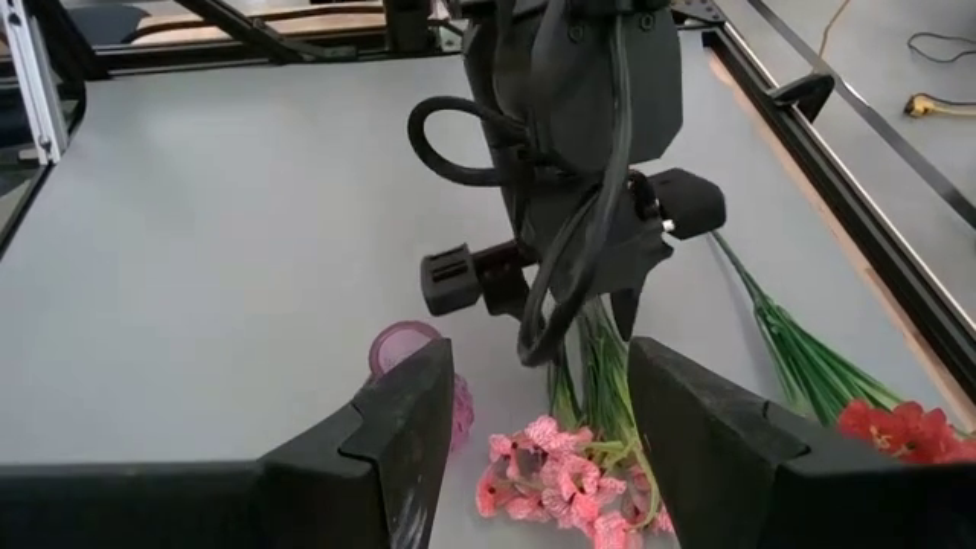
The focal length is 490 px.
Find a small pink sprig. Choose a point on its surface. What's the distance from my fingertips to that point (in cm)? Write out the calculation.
Where the fingertips would meet: at (543, 361), depth ≈ 10.9 cm
Small pink sprig: at (543, 482), depth ≈ 28.5 cm
Forward = object depth - fingertip depth = 28.5 - 10.9 = 17.6 cm
Right of the fingertips ≈ 1.7 cm
Down from the fingertips ≈ 10.0 cm
Straight-line distance = √(forward² + right² + down²) = √(17.6² + 1.7² + 10.0²) = 20.3 cm
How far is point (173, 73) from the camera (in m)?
0.577
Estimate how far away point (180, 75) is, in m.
0.575
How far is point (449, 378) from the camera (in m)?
0.092
